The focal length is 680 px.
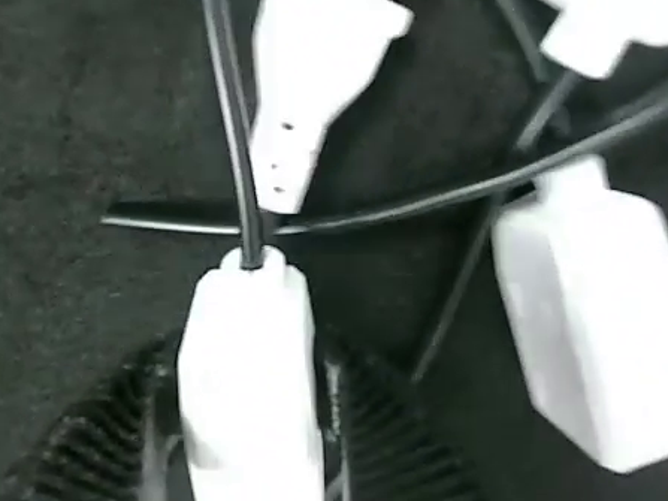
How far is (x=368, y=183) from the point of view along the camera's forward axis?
13.3 cm

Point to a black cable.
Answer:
(224, 94)

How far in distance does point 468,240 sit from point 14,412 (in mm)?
107

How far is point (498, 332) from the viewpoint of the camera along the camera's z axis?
0.494 ft

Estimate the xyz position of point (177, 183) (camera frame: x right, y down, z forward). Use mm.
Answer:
(-30, -13, 130)

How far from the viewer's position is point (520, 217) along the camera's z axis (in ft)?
0.415

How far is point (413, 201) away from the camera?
0.124 metres

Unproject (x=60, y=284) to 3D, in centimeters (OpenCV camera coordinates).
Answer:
(-5.7, 0.7, 13.7)

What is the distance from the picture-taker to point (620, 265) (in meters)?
0.116

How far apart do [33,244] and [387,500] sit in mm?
87

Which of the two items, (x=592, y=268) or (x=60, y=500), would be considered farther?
(x=592, y=268)

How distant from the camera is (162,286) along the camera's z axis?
0.455 feet

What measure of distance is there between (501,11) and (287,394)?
0.248 ft

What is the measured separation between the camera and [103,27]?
0.117 metres

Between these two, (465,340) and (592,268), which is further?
(465,340)

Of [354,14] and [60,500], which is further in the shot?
[354,14]

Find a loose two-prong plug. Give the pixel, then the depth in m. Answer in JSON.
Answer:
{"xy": [320, 41], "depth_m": 0.115}

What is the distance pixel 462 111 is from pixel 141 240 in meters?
0.067

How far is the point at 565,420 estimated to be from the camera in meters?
0.137
